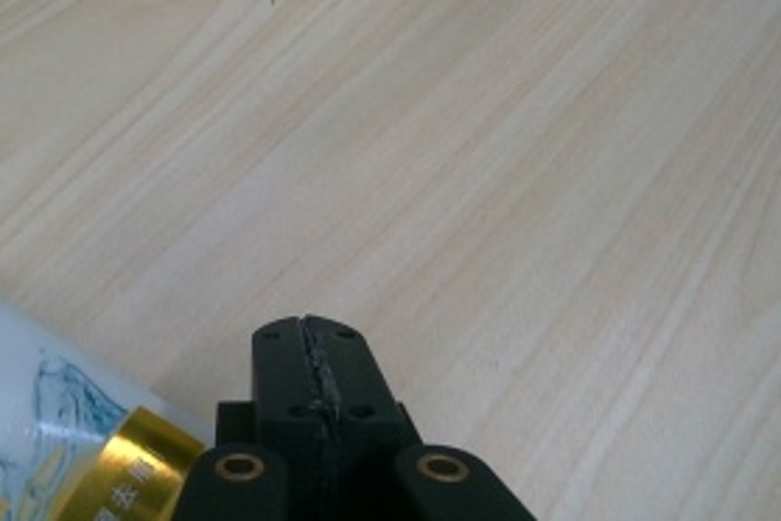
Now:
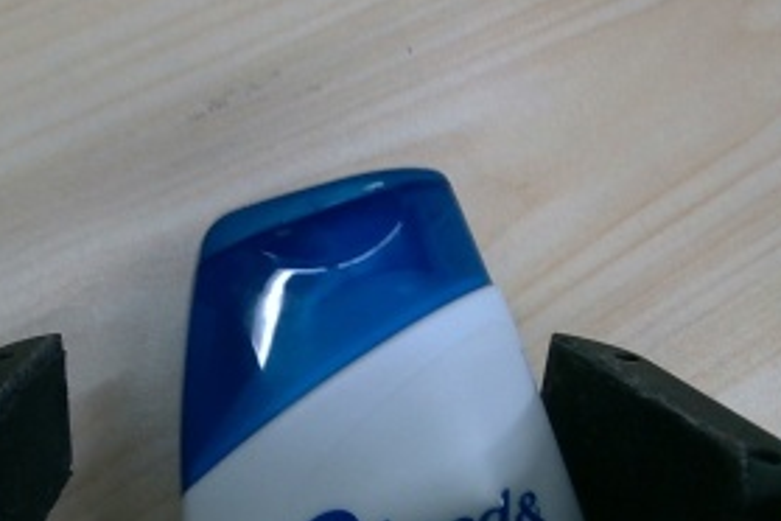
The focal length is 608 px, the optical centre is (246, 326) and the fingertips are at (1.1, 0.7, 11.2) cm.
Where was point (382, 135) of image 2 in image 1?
out of view
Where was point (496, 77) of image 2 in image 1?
out of view
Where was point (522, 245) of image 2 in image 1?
out of view
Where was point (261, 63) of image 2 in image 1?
out of view
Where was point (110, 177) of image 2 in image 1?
out of view
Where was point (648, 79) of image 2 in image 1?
[75, 55]
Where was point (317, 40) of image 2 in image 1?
out of view
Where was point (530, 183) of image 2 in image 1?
out of view
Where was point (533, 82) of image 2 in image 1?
out of view
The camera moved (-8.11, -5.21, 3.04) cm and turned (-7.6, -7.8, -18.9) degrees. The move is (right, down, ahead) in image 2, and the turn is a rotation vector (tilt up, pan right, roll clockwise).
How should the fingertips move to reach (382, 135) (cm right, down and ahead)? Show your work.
In image 1: out of view, so can't triangulate
Depth by eye ≈ 12.5 cm
Right of the camera = (x - centre x) · depth / focal length = (382 - 246) · 12.5 / 608 = 2.8 cm
Down from the camera = (y - centre y) · depth / focal length = (135 - 326) · 12.5 / 608 = -3.9 cm
Offset = (right, down, depth) - fingertips = (2.8, -3.9, 12.5) - (1.1, 0.7, 11.2) = (1.7, -4.6, 1.3) cm
Between the fingers? no
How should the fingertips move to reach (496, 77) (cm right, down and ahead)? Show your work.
In image 1: out of view, so can't triangulate
Depth by eye ≈ 12.8 cm
Right of the camera = (x - centre x) · depth / focal length = (496 - 246) · 12.8 / 608 = 5.3 cm
Down from the camera = (y - centre y) · depth / focal length = (77 - 326) · 12.8 / 608 = -5.2 cm
Offset = (right, down, depth) - fingertips = (5.3, -5.2, 12.8) - (1.1, 0.7, 11.2) = (4.2, -5.9, 1.6) cm
Between the fingers? no
